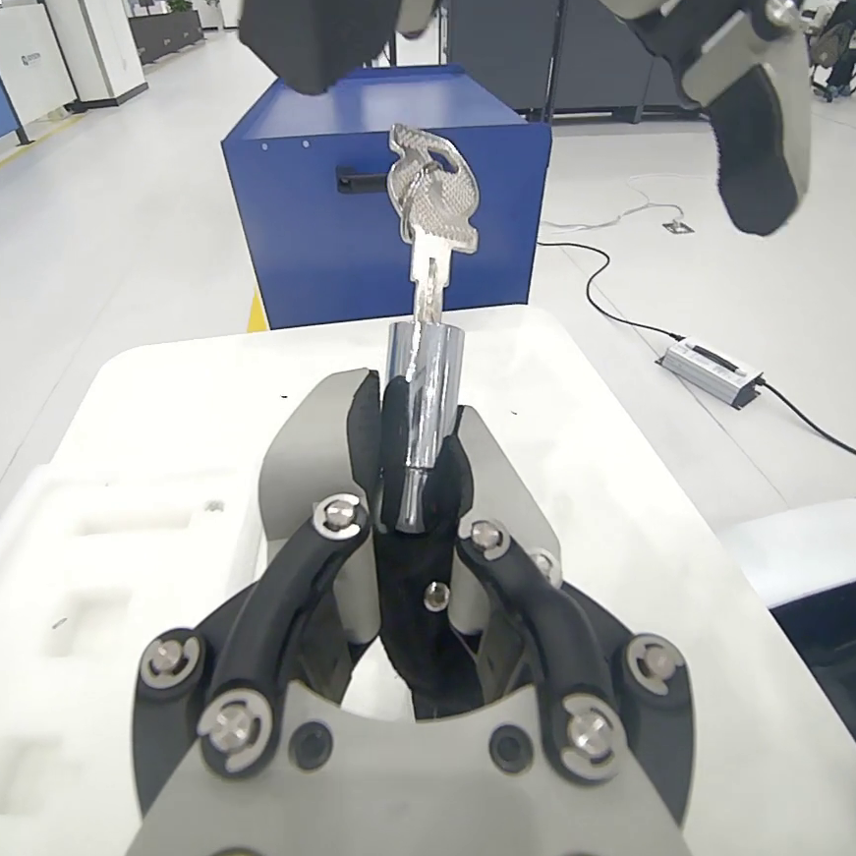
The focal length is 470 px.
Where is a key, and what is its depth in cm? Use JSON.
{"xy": [429, 229], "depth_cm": 12.5}
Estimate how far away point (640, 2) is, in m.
0.124
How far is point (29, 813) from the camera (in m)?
0.229
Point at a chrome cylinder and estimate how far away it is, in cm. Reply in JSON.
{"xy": [426, 352], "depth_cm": 11.2}
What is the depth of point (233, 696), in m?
0.061
